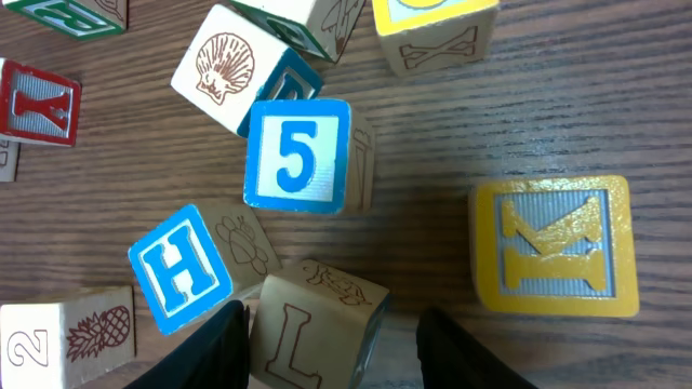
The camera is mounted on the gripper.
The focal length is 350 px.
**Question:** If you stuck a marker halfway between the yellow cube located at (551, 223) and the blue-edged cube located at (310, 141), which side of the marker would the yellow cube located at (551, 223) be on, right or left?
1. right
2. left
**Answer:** 1

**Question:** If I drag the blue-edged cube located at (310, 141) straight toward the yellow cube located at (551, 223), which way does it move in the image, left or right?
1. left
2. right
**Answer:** 2

